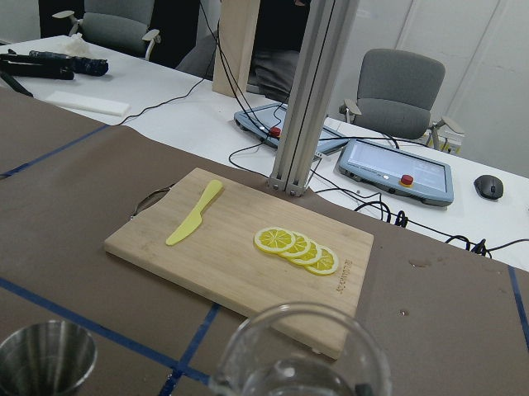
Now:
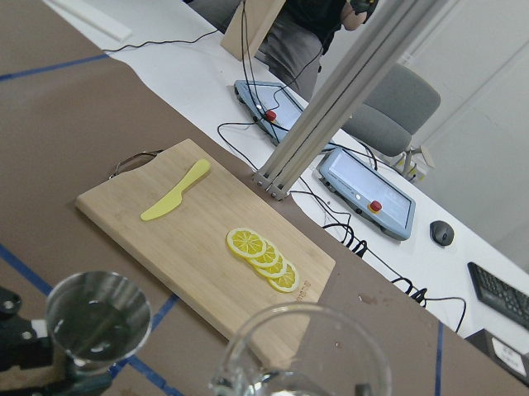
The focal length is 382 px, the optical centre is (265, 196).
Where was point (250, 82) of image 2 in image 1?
[248, 111]
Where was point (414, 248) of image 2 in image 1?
[464, 210]
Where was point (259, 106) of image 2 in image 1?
[262, 128]
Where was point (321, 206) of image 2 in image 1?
[350, 197]
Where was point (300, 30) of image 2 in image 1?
[281, 52]
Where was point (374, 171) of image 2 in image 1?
[396, 149]
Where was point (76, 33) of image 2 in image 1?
[77, 115]
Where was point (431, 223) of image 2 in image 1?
[475, 181]
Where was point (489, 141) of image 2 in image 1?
[512, 89]
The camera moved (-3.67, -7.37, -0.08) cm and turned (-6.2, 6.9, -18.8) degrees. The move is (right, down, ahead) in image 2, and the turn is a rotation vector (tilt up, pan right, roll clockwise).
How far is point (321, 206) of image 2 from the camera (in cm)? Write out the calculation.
In image 1: (350, 197)
Lens distortion: small
With the camera's turn undone = (350, 197) rotated by (6.2, -6.9, 18.8) degrees = (306, 176)
Shift in y = 176 − 206 = -30 px
Pixels from centre = 176 − 196 = -20 px
Depth = (focal length × move down − pixels from centre × move ahead) / shift = (382 × (-7.37) − (-20) × (-0.08)) / (-30) = (-2815.34 − 1.6) / (-30) = -2816.94 / (-30) = 93.9 cm
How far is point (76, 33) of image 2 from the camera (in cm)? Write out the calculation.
In image 1: (77, 115)
Lens distortion: small
With the camera's turn undone = (77, 115) rotated by (6.2, -6.9, 18.8) degrees = (56, -7)
Shift in y = -7 − 33 = -40 px
Pixels from centre = -7 − 196 = -203 px
Depth = (focal length × move down − pixels from centre × move ahead) / shift = (382 × (-7.37) − (-203) × (-0.08)) / (-40) = (-2815.34 − 16.24) / (-40) = -2831.58 / (-40) = 70.8 cm
